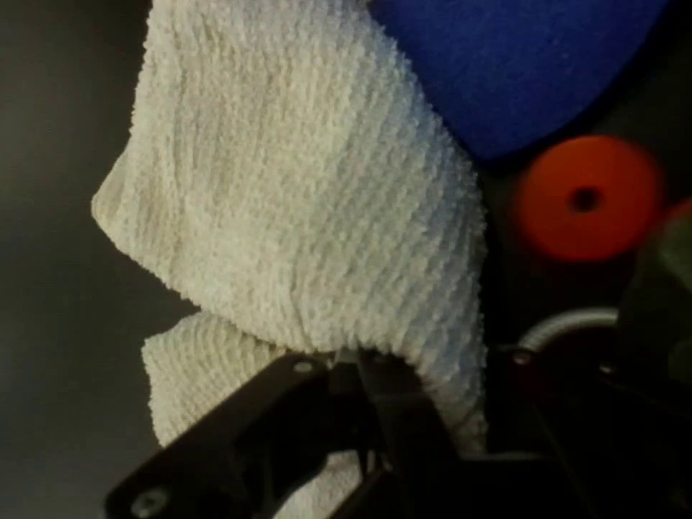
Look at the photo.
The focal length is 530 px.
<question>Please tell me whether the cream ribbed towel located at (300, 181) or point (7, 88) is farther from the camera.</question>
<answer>point (7, 88)</answer>
